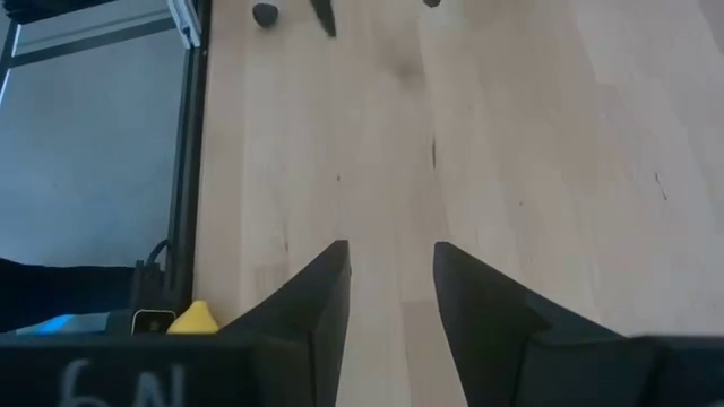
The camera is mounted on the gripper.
d(the surface at (242,259), the surface at (577,263)): 27.4 cm.
the surface at (242,259) camera range: 33.0 cm.
the surface at (444,101) distance to camera: 33.5 cm.
deeper object, the surface at (330,285) vs the surface at (419,110): The surface at (419,110).
distance from camera to the surface at (591,67): 31.5 cm.
measured depth of the surface at (500,354): 6.6 cm.
camera range to the surface at (577,263): 27.2 cm.
Euclidean distance the surface at (330,285) to the surface at (591,67): 34.3 cm.
